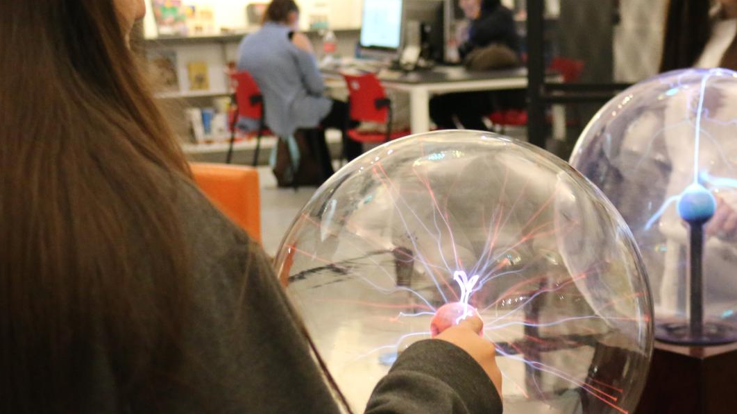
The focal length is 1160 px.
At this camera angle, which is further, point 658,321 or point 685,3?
point 685,3

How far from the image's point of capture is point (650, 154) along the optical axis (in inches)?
59.8

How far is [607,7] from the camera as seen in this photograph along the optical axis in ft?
10.6

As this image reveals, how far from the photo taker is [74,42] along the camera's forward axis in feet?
2.51

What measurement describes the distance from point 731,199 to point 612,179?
153 mm

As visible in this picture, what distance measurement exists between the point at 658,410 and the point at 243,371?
930mm

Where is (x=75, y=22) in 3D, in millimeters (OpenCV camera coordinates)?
(-194, -122, 763)

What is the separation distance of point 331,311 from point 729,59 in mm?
1221

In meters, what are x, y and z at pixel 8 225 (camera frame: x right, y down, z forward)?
(-0.21, 0.01, 0.68)

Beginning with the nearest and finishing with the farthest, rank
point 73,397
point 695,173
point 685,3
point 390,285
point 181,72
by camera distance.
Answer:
point 73,397 < point 390,285 < point 695,173 < point 685,3 < point 181,72

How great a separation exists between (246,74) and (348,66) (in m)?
1.19

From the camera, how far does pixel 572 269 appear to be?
1.10 m

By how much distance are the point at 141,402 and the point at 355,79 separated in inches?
302

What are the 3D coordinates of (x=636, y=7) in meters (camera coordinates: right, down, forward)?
(0.71, -0.53, 3.08)

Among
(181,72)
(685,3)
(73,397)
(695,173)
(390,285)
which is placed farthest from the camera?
(181,72)

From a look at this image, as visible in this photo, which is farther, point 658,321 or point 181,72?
point 181,72

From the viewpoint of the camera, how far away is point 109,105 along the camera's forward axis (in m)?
0.76

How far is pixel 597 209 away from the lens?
3.69ft

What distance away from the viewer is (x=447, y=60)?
9752 mm

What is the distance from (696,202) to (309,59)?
748 centimetres

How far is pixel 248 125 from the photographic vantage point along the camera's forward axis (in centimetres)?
946

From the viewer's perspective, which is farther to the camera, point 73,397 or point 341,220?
point 341,220

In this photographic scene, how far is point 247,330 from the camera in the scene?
742mm
